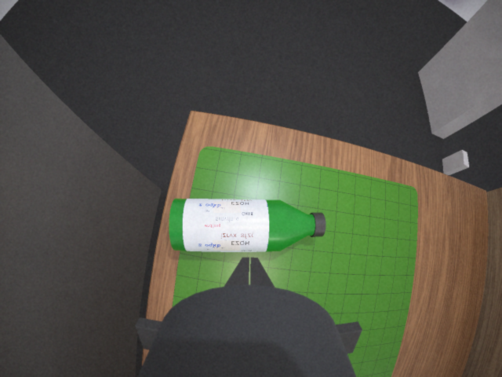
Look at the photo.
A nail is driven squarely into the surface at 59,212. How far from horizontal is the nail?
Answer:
About 0 degrees
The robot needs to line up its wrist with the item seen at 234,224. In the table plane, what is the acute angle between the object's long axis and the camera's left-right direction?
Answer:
About 0 degrees
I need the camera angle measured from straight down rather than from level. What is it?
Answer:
About 14 degrees
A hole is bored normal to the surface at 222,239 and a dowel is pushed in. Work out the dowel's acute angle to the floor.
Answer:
About 57 degrees
